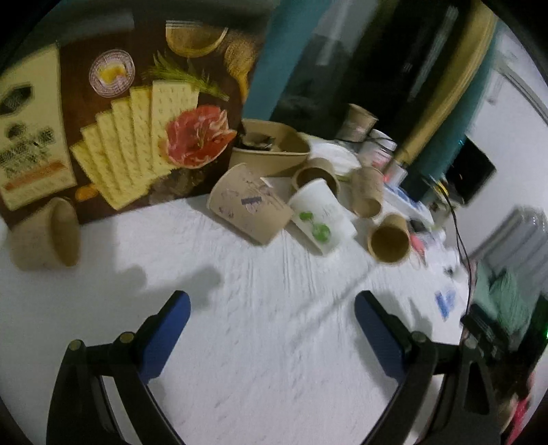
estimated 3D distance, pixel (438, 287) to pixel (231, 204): 43.2 centimeters
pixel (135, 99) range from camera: 13.8 centimeters
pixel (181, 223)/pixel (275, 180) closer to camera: pixel (181, 223)
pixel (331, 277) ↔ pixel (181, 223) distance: 20.5 centimeters
